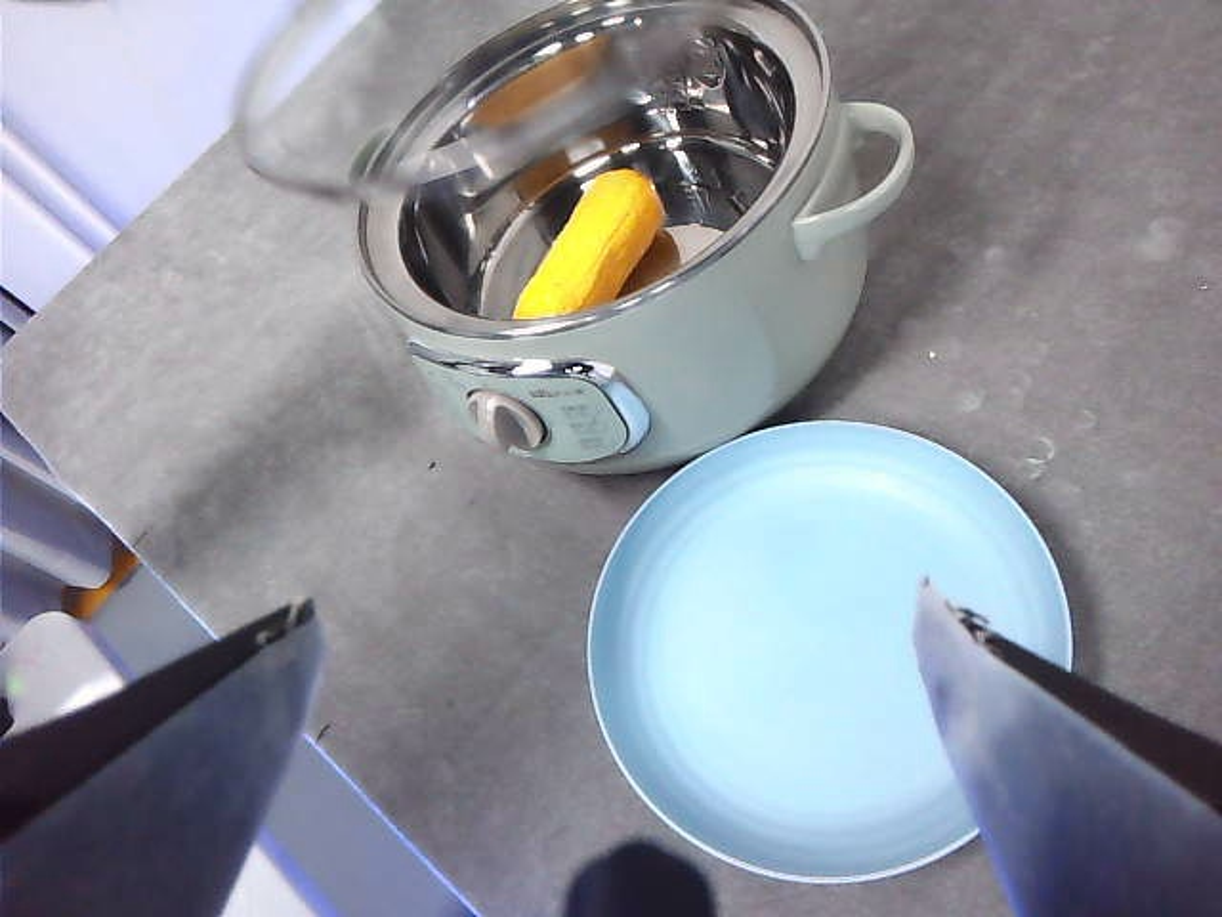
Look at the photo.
For a loop over y counting down from height-1 in top-left-origin pixel coordinates, which is reached first, the yellow corn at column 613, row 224 or the knob? the knob
With y measured upward from the image's bottom edge, is the y of the yellow corn greater than the y of the knob? yes
